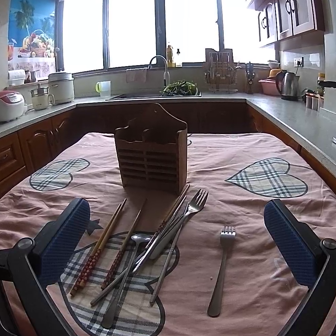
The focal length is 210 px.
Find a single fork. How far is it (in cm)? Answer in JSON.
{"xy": [222, 268], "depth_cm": 24.5}
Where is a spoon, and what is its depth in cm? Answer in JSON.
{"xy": [125, 270], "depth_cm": 24.3}
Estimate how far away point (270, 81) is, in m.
1.699
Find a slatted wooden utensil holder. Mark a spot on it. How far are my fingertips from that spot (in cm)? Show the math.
Where the fingertips would meet: at (177, 196), depth ≈ 12.9 cm
Slatted wooden utensil holder: at (152, 154), depth ≈ 42.8 cm
Forward = object depth - fingertip depth = 42.8 - 12.9 = 29.9 cm
Right of the fingertips ≈ -4.9 cm
Down from the fingertips ≈ -0.3 cm
Total distance = √(forward² + right² + down²) = √(29.9² + (-4.9)² + (-0.3)²) = 30.3 cm
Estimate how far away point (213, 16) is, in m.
2.008
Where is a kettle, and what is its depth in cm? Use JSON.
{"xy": [290, 85], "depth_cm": 142.4}
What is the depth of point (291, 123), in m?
0.779
